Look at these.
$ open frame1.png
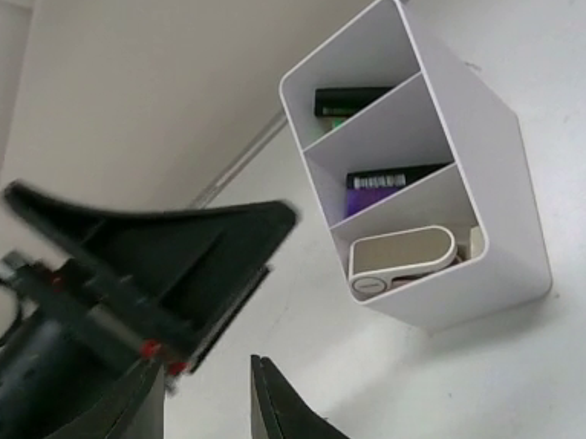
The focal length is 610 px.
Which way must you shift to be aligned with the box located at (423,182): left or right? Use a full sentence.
To center on the box located at (423,182), the arm must translate right.

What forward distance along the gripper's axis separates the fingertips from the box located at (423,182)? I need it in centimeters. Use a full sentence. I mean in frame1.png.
The along-axis distance from the fingertips to the box located at (423,182) works out to 18.1 cm.

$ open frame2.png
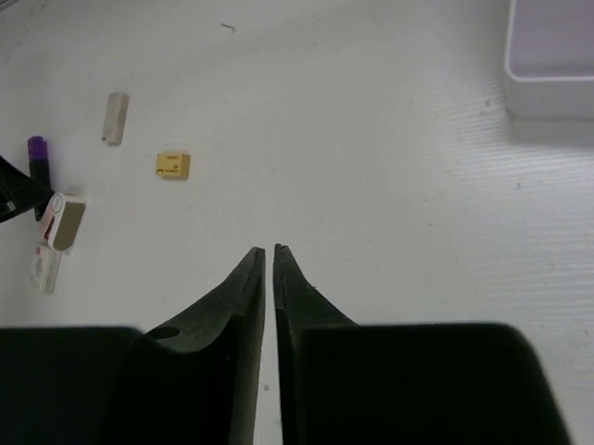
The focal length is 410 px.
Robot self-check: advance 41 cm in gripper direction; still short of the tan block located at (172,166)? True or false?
false

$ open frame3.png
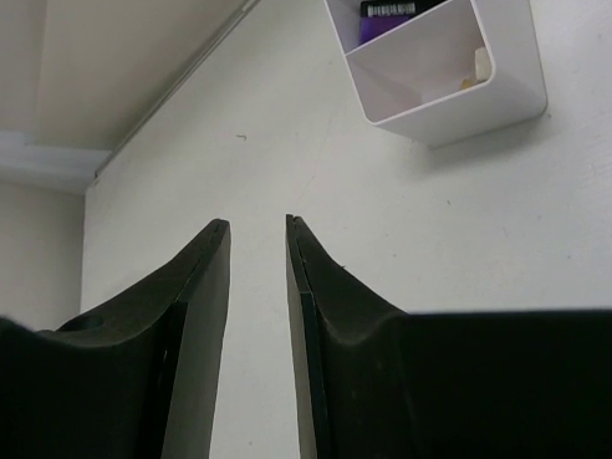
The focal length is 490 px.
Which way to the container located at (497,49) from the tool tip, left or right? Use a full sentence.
The container located at (497,49) lies to the gripper's right.

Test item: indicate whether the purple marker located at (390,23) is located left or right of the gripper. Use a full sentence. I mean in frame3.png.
Measured against the claw, the purple marker located at (390,23) lies right.

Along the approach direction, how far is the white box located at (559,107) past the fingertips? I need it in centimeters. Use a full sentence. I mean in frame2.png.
The fingertips would draw level with the white box located at (559,107) after a forward move of 10.7 cm.

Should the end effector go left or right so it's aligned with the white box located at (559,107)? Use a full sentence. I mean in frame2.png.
To grasp the white box located at (559,107), the jaws have to slide right.

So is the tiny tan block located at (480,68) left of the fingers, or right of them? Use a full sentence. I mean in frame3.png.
Horizontally, the tiny tan block located at (480,68) is offset from the gripper to the right.

